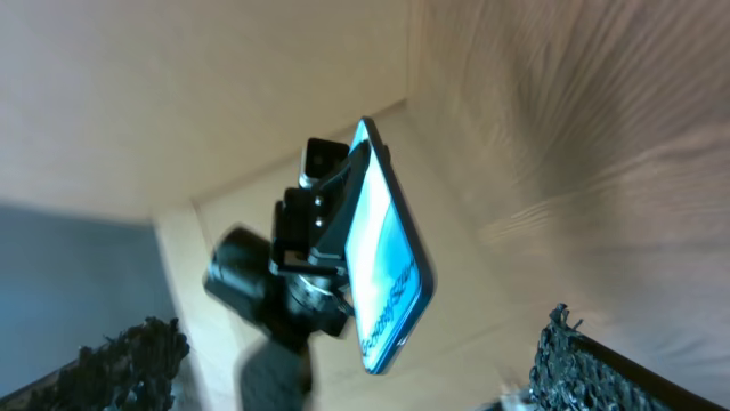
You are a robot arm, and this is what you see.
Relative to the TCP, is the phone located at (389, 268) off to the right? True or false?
true

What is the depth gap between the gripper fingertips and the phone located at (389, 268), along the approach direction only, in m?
~0.080 meters

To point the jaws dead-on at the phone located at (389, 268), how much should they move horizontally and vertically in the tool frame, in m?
right: 0.013 meters, then down: 0.033 meters

